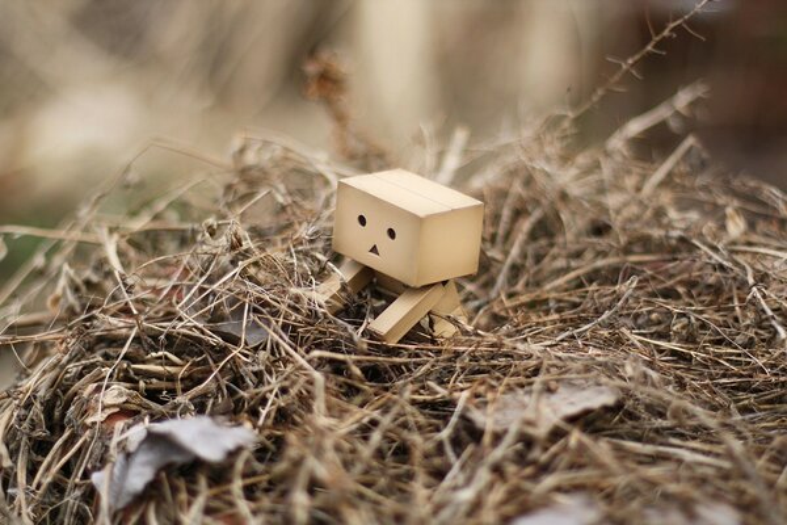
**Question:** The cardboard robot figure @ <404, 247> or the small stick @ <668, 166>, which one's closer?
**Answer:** the cardboard robot figure

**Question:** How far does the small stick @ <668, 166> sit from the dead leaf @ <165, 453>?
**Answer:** 0.299 meters

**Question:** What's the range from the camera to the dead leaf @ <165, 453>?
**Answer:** 0.451 meters

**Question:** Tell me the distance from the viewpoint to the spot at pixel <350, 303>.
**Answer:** 0.519 meters

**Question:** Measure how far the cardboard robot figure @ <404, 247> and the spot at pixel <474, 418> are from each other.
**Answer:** 0.077 meters

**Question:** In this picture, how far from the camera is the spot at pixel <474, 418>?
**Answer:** 0.448 meters

